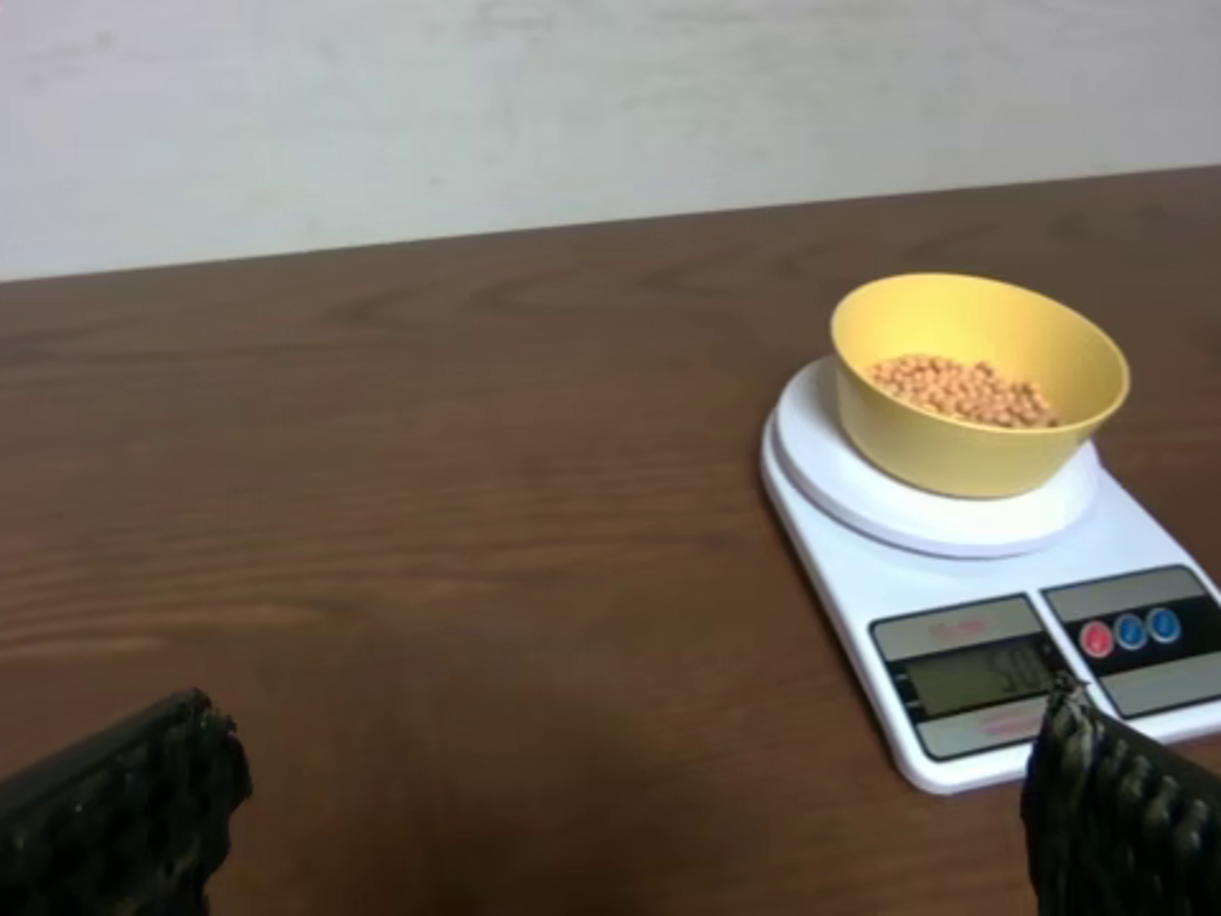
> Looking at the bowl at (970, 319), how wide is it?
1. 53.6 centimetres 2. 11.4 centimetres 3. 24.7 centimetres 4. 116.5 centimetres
2
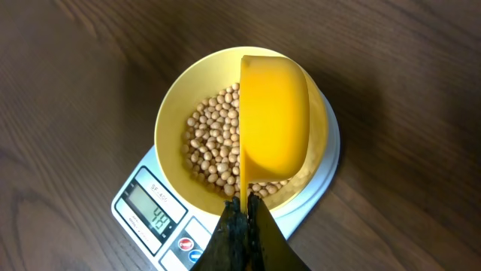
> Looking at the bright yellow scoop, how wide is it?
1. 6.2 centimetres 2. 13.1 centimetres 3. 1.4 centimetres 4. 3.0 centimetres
4
